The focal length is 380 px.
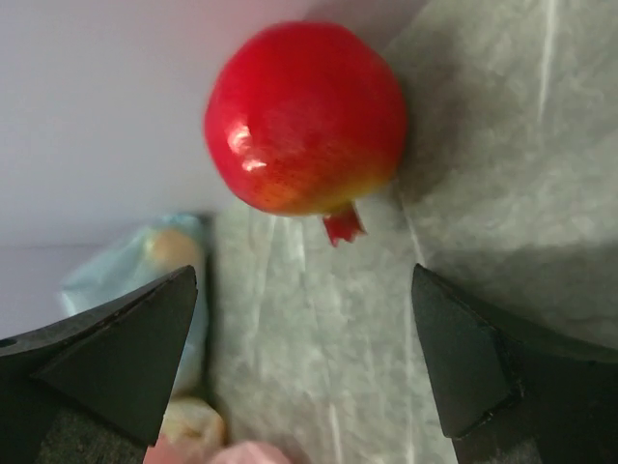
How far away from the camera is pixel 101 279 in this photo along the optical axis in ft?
1.335

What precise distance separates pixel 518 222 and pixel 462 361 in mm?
46

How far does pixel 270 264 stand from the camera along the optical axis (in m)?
0.290

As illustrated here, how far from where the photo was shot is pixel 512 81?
116mm

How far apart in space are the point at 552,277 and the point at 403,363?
7.6 cm

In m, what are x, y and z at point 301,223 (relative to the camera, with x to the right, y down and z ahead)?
(-0.009, -0.004, 0.243)

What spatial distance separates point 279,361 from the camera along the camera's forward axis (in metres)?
0.278

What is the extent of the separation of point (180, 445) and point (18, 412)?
15.35 inches

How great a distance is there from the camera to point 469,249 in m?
0.130

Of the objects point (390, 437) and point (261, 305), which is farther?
point (261, 305)

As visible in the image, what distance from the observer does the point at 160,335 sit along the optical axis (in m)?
0.117

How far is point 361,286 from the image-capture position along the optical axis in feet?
0.613

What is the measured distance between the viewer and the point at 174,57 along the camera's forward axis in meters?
0.173

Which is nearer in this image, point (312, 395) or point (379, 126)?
point (379, 126)

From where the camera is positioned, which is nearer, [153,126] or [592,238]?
[592,238]

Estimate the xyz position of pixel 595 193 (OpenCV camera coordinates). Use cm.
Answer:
(7.1, -0.9, 9.6)

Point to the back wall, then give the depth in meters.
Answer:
[106, 116], 0.219 meters

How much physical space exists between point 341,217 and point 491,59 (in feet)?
0.239
